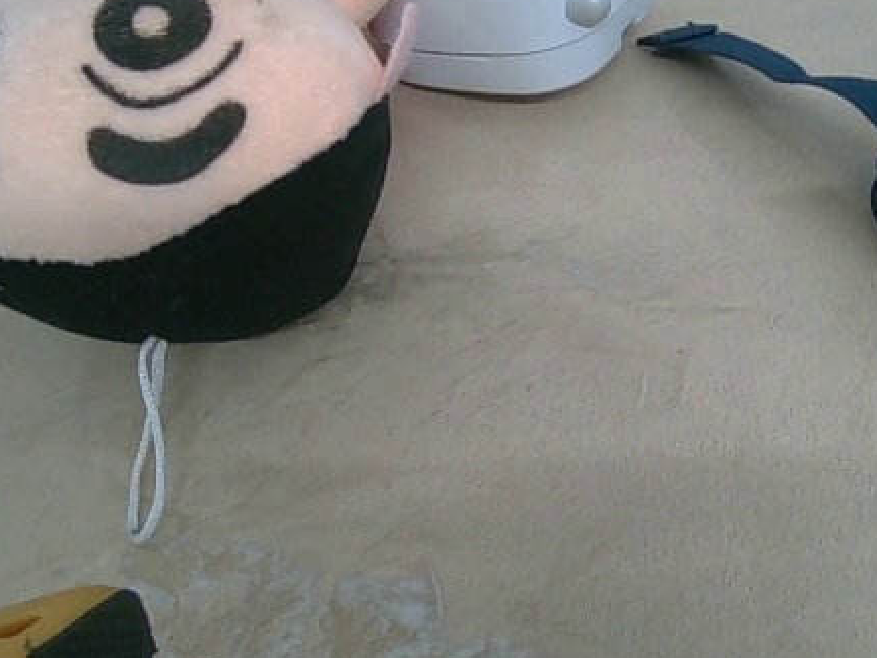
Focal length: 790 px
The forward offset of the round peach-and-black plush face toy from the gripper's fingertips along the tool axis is 8.3 cm.
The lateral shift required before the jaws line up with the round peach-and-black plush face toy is 7.7 cm left.
